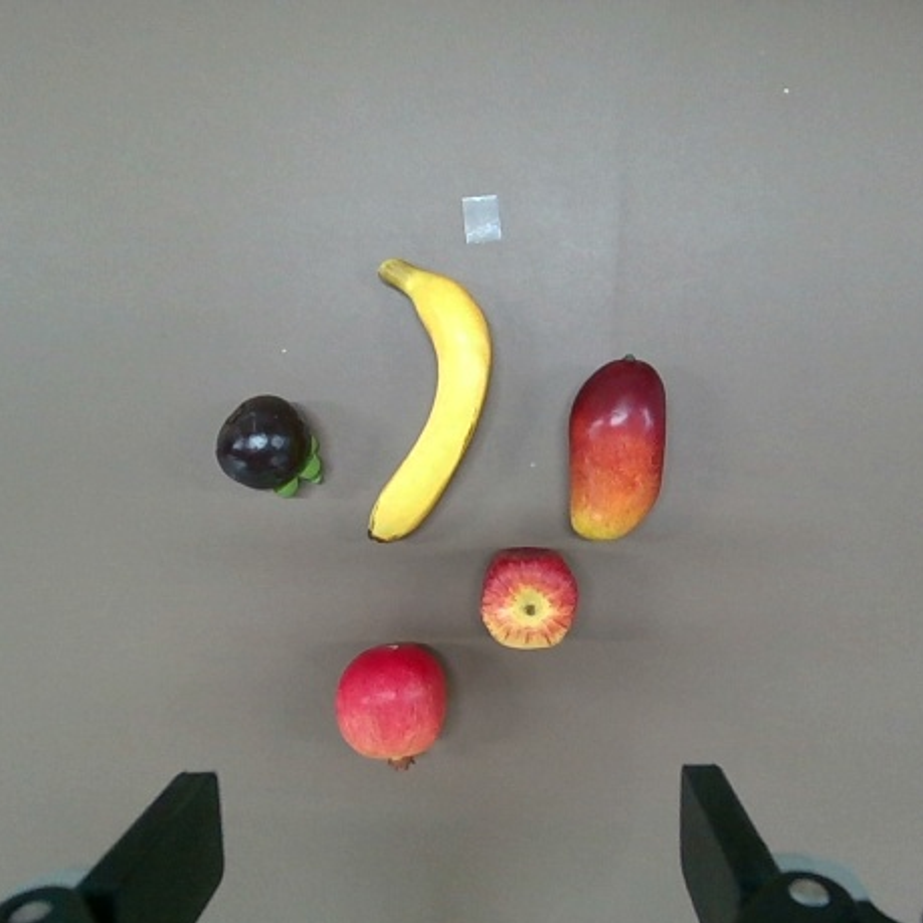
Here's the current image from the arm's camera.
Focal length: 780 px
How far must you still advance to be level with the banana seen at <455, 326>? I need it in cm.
35.4 centimeters
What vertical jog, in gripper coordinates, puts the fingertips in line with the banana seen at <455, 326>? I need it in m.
0.138 meters up
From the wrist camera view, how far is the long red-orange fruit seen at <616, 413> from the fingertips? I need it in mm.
351 millimeters
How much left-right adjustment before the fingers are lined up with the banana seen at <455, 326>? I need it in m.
0.022 meters left
